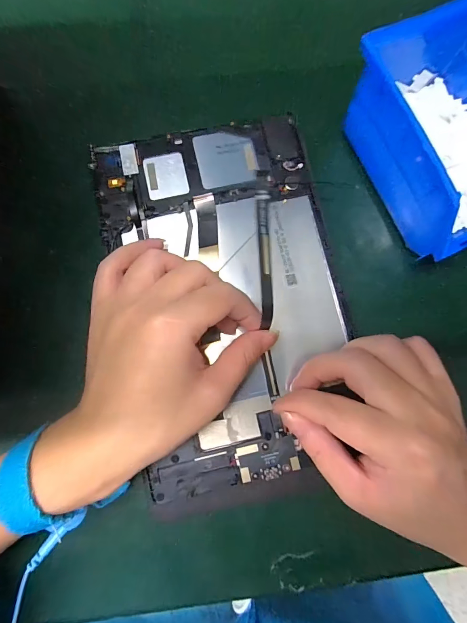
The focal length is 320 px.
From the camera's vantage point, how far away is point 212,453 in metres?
0.203

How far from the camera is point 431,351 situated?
0.185 meters

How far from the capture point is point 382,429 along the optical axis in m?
0.158

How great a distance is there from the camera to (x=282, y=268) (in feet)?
0.741

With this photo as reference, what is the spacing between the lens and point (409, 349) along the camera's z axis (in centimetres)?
18.2

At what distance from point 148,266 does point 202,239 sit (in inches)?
2.05

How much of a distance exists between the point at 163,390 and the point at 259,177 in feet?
0.529

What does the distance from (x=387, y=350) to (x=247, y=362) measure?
0.078 meters

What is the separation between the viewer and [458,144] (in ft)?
0.810

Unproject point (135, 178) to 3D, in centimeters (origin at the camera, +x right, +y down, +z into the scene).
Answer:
(-6.9, -9.4, 22.9)

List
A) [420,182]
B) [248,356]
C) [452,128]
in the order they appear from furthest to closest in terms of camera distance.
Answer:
[452,128], [420,182], [248,356]

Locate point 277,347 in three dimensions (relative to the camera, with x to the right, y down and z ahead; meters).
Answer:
(0.029, 0.024, 0.216)

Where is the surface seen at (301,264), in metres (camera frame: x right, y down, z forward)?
(0.047, -0.033, 0.225)

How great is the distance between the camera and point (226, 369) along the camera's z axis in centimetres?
18.0

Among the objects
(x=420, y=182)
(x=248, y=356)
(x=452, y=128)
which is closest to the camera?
(x=248, y=356)

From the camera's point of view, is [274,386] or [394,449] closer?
[394,449]

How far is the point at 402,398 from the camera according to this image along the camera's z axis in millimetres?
166

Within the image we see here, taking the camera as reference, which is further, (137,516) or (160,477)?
(137,516)

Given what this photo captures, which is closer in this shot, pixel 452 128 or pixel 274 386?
pixel 274 386

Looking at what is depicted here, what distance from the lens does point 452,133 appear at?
0.816 feet

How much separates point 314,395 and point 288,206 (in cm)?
13.1

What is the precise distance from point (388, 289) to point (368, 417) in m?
0.143

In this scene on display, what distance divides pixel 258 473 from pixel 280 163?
0.210 m
